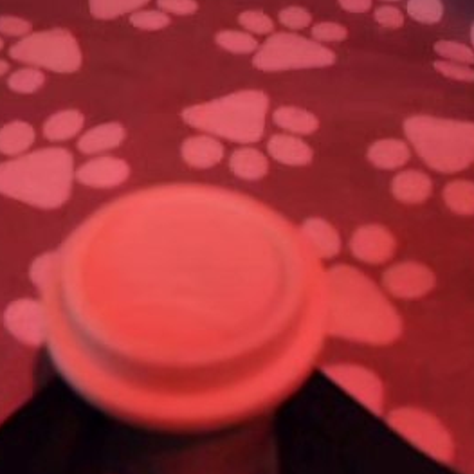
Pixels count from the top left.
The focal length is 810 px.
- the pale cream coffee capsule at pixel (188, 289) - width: 3.5 cm
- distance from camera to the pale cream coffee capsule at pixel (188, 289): 9.9 cm
